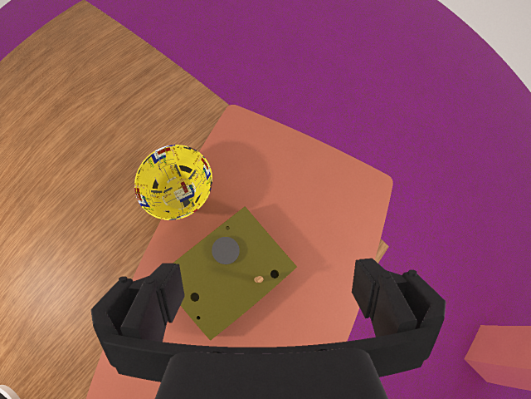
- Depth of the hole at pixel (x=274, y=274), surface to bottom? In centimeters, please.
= 1.8
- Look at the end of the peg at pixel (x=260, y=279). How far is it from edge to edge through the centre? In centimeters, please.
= 0.7
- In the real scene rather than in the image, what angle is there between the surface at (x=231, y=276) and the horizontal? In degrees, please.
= 0
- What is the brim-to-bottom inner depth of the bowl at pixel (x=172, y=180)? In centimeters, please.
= 4.9
